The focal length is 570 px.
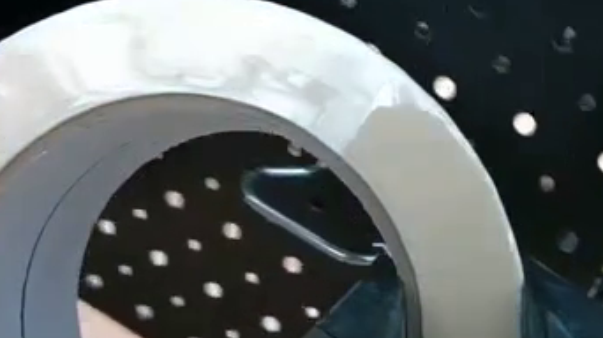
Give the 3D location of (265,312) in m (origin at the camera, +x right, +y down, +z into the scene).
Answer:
(-0.012, 0.052, 0.213)

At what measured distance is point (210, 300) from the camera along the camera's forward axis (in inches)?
8.72

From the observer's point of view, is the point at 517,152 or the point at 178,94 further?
the point at 517,152

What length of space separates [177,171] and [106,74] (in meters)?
0.118

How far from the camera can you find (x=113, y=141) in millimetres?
114

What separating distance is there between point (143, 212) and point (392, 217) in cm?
15.4

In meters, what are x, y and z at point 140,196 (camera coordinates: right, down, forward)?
(-0.057, 0.010, 0.222)

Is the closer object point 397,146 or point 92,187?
point 397,146

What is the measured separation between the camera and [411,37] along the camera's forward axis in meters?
0.168

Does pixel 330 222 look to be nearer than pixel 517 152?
No

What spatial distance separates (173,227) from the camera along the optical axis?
8.68 inches

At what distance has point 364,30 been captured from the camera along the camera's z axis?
17.4cm

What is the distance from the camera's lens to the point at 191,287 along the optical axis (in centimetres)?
22.4

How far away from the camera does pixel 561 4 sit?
149 millimetres

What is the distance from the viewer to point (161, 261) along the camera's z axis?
0.228m

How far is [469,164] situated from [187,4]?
52mm

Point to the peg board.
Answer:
[577, 16]
